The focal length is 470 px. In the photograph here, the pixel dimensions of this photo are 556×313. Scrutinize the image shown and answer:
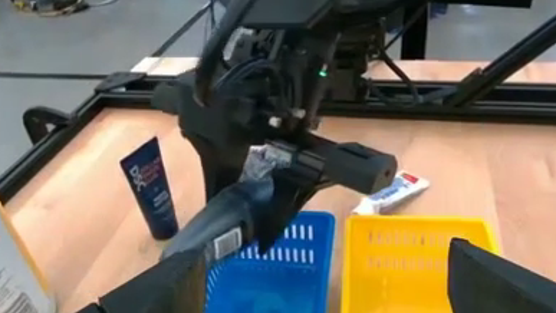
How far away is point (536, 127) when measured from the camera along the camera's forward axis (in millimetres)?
562

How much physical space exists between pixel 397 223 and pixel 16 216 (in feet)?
1.36

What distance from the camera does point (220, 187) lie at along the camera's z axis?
341 mm

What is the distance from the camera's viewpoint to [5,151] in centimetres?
229.3

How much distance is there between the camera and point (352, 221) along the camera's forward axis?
376 mm

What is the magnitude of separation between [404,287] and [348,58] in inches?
12.18

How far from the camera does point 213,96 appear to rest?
0.27 m

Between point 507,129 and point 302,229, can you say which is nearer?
point 302,229

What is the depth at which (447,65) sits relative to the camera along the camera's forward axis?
2.300 ft

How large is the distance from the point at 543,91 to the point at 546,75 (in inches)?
3.17

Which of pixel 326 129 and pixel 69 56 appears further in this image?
pixel 69 56

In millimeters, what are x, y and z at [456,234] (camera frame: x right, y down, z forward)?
(142, 63, 368)

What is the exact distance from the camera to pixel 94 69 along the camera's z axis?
3000 millimetres

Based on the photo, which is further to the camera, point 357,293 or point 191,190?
point 191,190

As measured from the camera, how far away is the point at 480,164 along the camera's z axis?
0.51m

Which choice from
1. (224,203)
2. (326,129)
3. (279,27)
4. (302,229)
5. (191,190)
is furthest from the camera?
(326,129)

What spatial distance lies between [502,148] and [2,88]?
10.225ft

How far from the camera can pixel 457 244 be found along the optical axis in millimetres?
101

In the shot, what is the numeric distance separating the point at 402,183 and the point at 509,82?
0.25 meters

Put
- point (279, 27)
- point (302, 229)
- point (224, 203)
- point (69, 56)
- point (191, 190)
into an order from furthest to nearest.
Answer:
1. point (69, 56)
2. point (191, 190)
3. point (302, 229)
4. point (224, 203)
5. point (279, 27)

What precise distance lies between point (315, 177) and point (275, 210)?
0.04 meters

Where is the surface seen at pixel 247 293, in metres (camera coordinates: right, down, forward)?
(-0.026, 0.119, 0.397)

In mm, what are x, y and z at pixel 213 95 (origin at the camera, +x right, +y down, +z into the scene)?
(-36, -34, 265)
